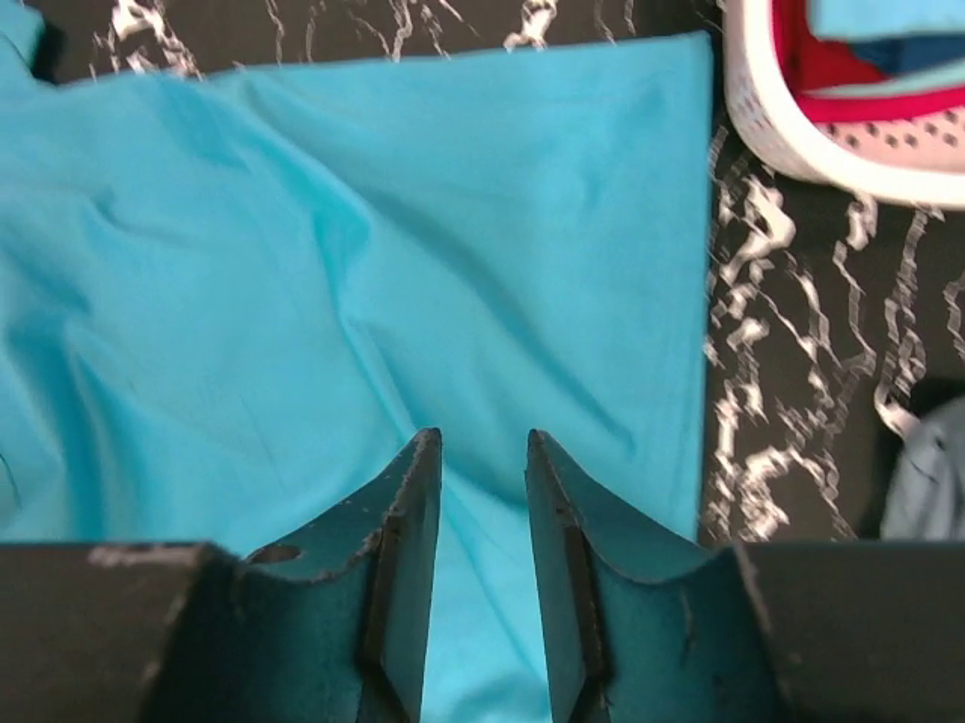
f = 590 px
Q: Are the parallel jaws to the left of the teal cloth seen at (273, 271)? Return JSON.
A: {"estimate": false}
Q: From the viewpoint of the camera, is the teal cloth seen at (273, 271) to the right or left of the teal fabric seen at (846, 21)? Return JSON.
A: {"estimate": "left"}
Q: Moving the teal cloth seen at (273, 271) toward the teal fabric seen at (846, 21): up or down, as seen in the picture? Return JSON.
A: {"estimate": "up"}
